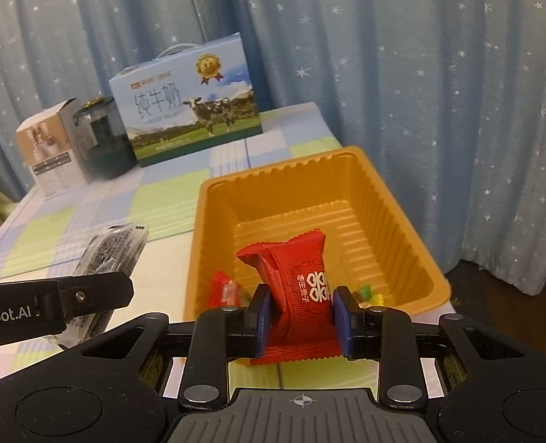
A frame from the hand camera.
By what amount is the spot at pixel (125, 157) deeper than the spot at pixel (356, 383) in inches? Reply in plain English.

The spot at pixel (125, 157) sits deeper in the scene than the spot at pixel (356, 383), by 16.6 inches.

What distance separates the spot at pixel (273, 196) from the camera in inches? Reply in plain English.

The distance between the lens and the spot at pixel (273, 196) is 17.9 inches.

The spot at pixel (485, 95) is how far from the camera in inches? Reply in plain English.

The camera is separated from the spot at pixel (485, 95) by 30.1 inches.

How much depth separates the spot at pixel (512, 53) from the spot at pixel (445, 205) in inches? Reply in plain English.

The depth gap between the spot at pixel (512, 53) and the farther spot at pixel (445, 205) is 12.5 inches.

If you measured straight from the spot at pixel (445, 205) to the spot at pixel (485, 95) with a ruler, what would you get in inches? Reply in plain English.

The 3D distance between the spot at pixel (445, 205) and the spot at pixel (485, 95) comes to 14.3 inches.

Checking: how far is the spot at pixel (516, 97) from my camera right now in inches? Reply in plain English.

Looking through the camera, the spot at pixel (516, 97) is about 28.6 inches away.

